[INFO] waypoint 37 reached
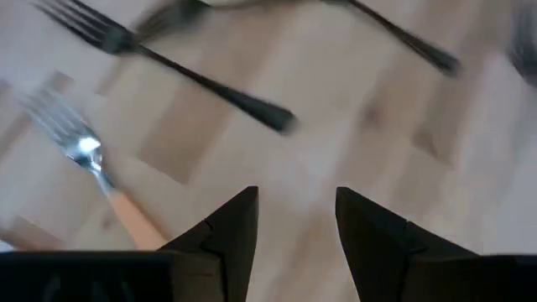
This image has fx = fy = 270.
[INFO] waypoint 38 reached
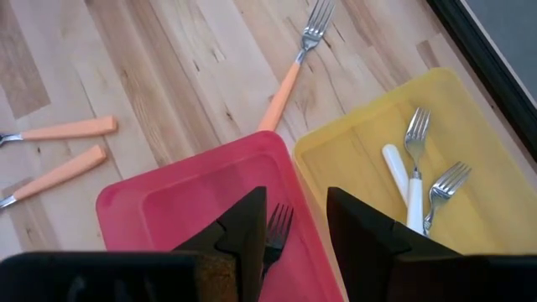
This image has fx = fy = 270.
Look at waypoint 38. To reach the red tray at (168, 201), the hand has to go left.
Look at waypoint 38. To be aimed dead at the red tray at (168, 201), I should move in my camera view down.
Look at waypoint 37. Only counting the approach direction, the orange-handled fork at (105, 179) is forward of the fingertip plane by 3.1 in.
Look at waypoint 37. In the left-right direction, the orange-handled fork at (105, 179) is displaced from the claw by 5.1 in left.
